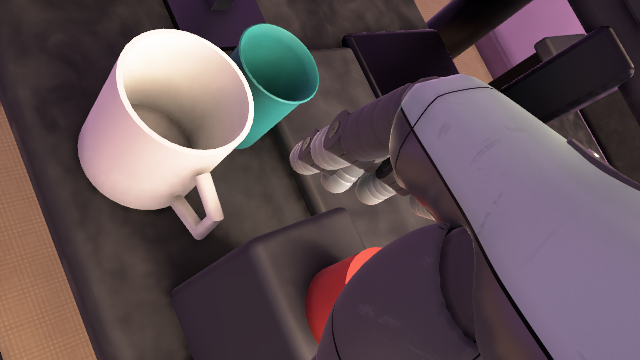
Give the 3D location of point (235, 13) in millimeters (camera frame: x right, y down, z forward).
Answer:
(-91, -179, 572)

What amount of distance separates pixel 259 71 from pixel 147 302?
0.761ft

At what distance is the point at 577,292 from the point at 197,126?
41.7 centimetres

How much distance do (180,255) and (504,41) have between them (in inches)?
91.58

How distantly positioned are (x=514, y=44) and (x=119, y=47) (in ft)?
7.395

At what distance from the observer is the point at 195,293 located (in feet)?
1.240

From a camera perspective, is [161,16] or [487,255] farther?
[161,16]

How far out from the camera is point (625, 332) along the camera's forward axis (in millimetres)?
68

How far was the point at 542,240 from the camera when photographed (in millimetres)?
81

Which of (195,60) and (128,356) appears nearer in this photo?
(128,356)

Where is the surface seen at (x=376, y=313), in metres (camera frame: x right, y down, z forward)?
(0.011, 0.025, 0.102)

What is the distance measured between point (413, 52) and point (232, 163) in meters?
0.339

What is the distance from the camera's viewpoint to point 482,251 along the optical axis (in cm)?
9.0

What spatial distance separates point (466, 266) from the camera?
0.311 feet

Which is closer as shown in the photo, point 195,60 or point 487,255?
point 487,255

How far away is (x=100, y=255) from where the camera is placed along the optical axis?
1.315 feet

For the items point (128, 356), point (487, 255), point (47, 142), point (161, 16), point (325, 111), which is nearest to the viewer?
point (487, 255)

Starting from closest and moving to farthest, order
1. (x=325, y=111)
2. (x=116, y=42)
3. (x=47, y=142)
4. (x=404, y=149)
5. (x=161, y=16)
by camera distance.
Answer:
(x=404, y=149) < (x=47, y=142) < (x=116, y=42) < (x=161, y=16) < (x=325, y=111)

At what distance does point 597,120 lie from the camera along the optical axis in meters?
1.494

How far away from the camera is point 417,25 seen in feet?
2.600

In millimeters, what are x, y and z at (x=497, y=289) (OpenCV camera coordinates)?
(28, 17, 84)

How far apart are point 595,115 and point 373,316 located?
1.601 m

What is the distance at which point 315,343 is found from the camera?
1.029 ft
